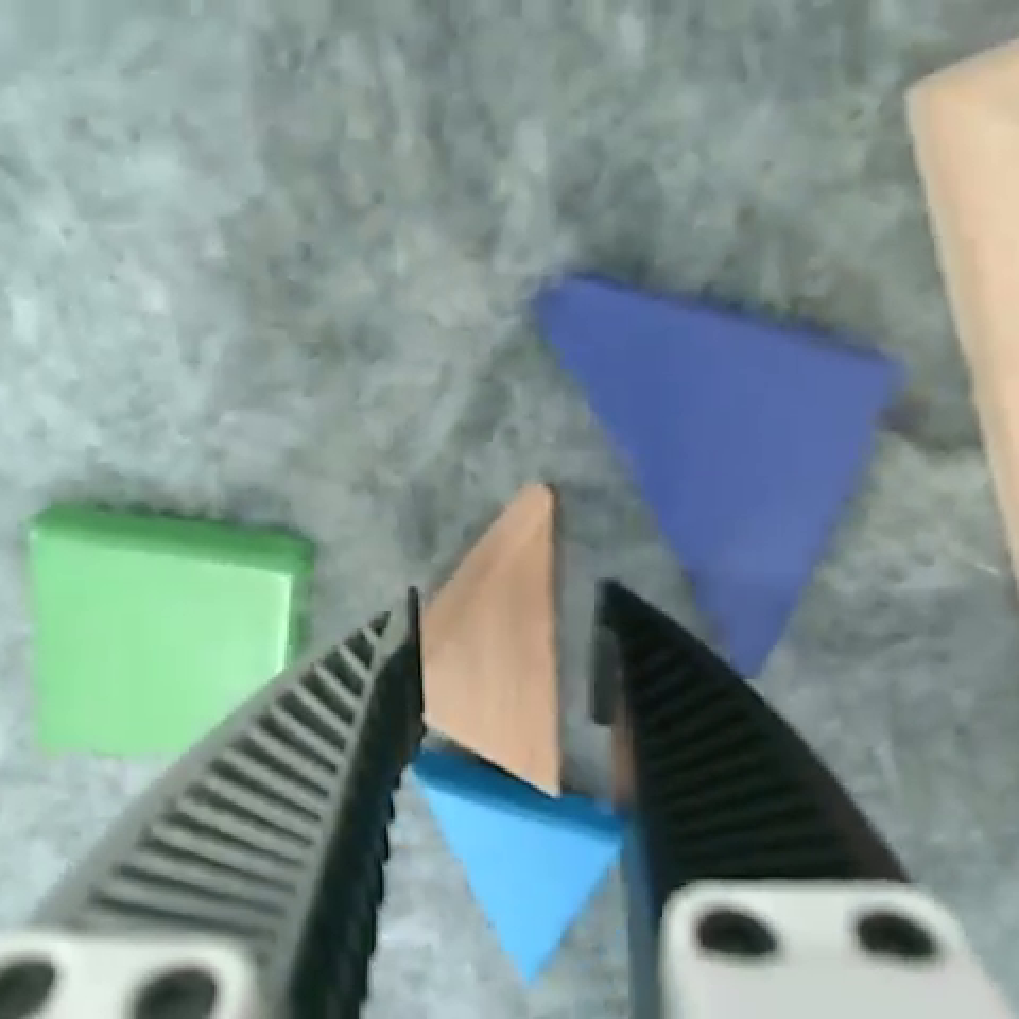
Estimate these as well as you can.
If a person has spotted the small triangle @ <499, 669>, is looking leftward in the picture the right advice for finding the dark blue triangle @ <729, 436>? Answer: no
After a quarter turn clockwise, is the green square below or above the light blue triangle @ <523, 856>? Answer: above
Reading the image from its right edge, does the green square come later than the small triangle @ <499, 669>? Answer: yes
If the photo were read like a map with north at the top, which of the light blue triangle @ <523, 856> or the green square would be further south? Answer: the light blue triangle
